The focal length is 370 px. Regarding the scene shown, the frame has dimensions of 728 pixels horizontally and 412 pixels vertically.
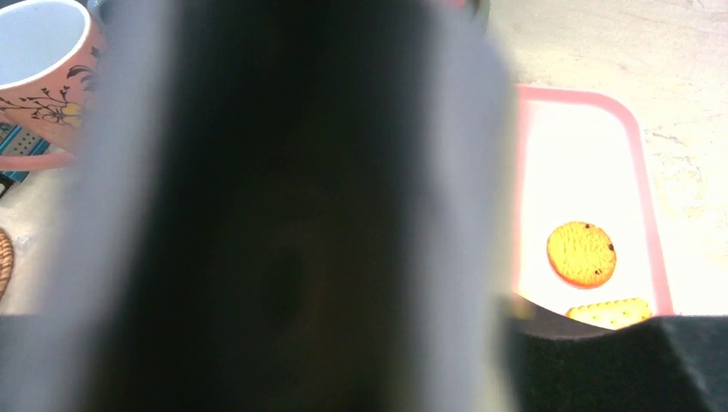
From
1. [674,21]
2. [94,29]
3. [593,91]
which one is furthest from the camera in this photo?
[674,21]

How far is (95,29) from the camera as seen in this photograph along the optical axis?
0.23 metres

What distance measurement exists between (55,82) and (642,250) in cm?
36.9

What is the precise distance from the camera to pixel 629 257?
0.23 m

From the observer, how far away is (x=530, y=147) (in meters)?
0.28

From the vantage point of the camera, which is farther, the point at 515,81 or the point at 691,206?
the point at 515,81

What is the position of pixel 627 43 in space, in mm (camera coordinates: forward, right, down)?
(324, 226, -149)

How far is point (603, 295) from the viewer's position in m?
0.23

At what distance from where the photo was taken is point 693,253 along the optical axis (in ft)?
0.77

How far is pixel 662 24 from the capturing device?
33.3 cm

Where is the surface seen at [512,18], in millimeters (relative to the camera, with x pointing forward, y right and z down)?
(351, 134, -184)

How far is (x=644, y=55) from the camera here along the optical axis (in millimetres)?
317

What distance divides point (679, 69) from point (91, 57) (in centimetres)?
43.4

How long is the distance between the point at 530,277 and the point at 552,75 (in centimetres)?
18.3

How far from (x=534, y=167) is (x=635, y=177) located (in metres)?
0.07

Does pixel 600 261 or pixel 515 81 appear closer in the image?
pixel 600 261

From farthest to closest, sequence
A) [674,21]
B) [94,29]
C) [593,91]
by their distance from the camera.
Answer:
[674,21]
[593,91]
[94,29]

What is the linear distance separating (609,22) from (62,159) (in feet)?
1.56

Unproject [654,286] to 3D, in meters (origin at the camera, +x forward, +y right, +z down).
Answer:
(0.225, 0.173, 0.045)

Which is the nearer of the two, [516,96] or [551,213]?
[551,213]

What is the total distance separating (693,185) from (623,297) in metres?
0.11

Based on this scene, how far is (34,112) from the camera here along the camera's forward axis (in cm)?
22.0

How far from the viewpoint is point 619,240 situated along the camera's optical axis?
0.790ft
